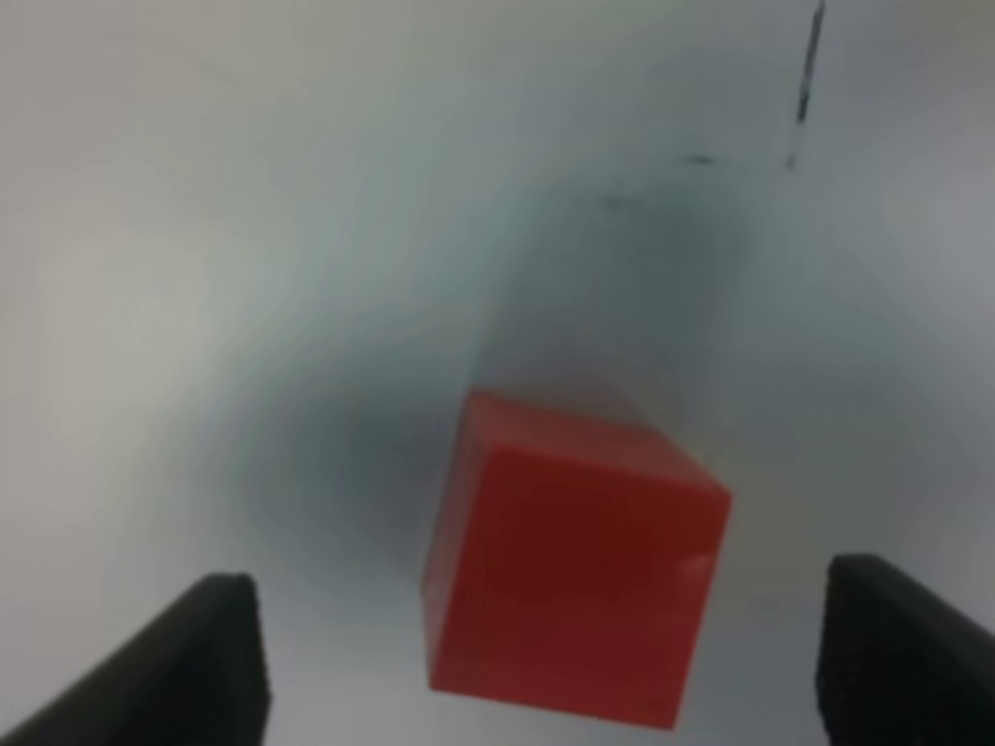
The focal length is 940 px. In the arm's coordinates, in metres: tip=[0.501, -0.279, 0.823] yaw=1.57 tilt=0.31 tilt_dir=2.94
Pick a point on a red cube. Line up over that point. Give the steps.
Red cube: at (576, 583)
Going straight down, the gripper lands at: (502, 560)
Error right in the image ≈ 0.011 m
Error up in the image ≈ -0.004 m
Image right, in the arm's axes = (cos(yaw), sin(yaw)) = (cos(1.57), sin(1.57)) = (0.001, 1.000)
Image up, in the arm's axes = (-sin(yaw), cos(yaw)) = (-1.000, 0.001)
Move = error right × image right + error up × image up = 0.011 × (0.001, 1.000) + (-0.004) × (-1.000, 0.001) = (0.004, 0.011) m
Goal = tip + move = (0.501, -0.279) + (0.004, 0.011) = (0.505, -0.268) m
Length of the move = √(0.004² + 0.011²) = 0.012 m
Lined up before the move (within 0.02 m)? 0.012 < 0.02, so yes
